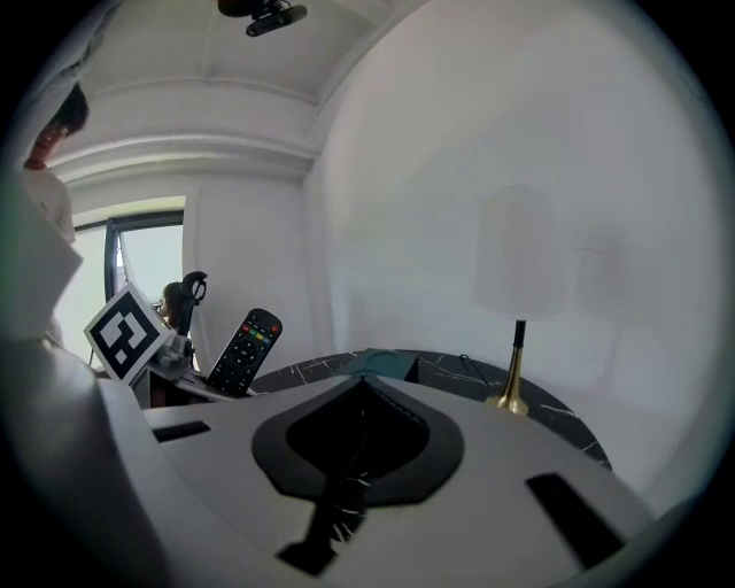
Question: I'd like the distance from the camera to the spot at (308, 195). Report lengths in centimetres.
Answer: ~135.1 cm.

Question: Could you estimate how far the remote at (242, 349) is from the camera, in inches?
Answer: ~6.3 in.

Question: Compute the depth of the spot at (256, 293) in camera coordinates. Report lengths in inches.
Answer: ~51.5 in.

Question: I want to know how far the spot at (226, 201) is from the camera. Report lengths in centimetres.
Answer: ~110.1 cm.

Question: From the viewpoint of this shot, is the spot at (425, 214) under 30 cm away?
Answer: No.

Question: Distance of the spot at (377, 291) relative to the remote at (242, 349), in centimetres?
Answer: ~65.6 cm.

